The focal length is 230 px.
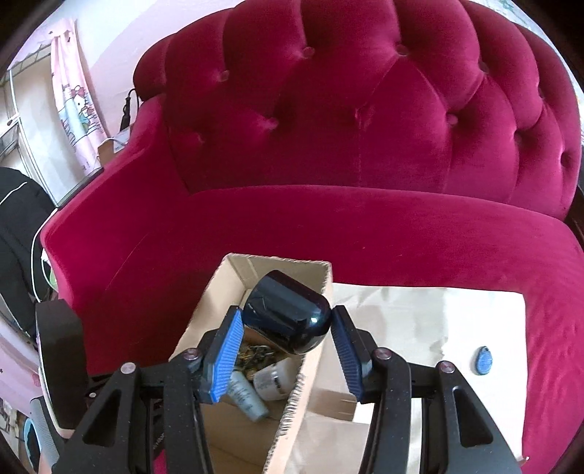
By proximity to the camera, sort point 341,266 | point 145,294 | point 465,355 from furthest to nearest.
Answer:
point 145,294 → point 341,266 → point 465,355

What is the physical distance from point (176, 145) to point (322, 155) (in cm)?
37.1

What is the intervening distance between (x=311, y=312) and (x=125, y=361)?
0.308m

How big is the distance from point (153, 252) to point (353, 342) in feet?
1.405

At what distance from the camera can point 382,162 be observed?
1.202ft

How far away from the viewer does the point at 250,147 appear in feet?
1.427

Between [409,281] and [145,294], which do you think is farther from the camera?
[145,294]

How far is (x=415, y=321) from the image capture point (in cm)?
20.8

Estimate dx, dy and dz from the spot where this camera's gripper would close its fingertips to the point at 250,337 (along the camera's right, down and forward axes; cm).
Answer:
(-4.2, 5.4, 9.8)

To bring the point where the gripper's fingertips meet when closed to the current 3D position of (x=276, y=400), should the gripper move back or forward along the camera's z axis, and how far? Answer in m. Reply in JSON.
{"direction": "forward", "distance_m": 0.055}

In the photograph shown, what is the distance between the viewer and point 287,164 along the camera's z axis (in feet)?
1.424

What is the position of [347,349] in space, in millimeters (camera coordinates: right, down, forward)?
(24, 40, 85)

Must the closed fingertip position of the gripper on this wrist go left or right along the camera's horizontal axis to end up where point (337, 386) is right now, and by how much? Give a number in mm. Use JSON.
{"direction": "right", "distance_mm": 46}

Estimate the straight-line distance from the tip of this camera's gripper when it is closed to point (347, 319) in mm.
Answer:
40

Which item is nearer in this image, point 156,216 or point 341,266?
point 341,266

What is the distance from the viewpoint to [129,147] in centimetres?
41.3

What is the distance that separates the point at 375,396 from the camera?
0.063m

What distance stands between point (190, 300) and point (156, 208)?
0.317 metres

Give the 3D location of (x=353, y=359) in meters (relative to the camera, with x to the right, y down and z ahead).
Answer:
(0.024, 0.040, 0.076)

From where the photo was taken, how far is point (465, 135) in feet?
0.896

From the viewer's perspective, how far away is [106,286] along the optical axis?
355 millimetres

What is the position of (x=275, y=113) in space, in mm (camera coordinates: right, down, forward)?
(-26, -272, 378)

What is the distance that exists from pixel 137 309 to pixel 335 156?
44.1 cm

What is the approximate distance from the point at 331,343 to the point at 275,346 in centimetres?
5.9

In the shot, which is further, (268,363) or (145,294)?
(145,294)

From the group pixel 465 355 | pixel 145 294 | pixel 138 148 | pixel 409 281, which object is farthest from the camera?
pixel 138 148

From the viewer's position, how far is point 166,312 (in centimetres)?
28.2
